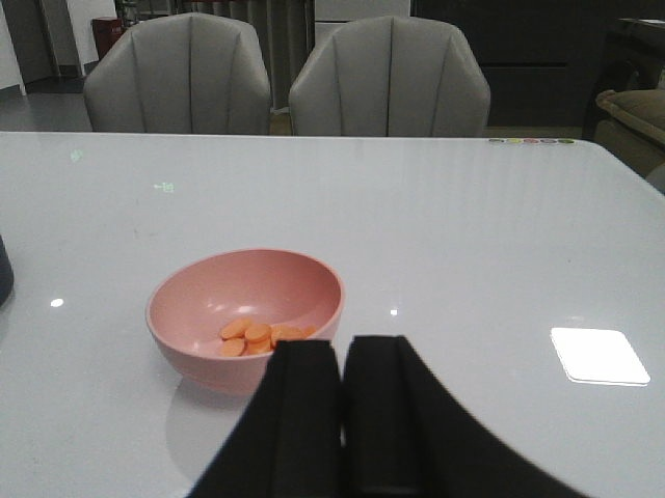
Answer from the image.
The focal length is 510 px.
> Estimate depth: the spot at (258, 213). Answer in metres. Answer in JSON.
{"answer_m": 0.622}
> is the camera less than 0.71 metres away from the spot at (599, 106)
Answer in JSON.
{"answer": false}
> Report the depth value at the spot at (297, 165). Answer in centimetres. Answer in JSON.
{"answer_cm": 77.8}
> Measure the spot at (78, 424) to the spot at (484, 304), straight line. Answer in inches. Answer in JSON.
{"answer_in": 12.7}
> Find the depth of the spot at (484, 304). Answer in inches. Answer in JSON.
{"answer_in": 17.5}
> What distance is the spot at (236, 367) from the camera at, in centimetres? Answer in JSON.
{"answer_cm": 29.4}
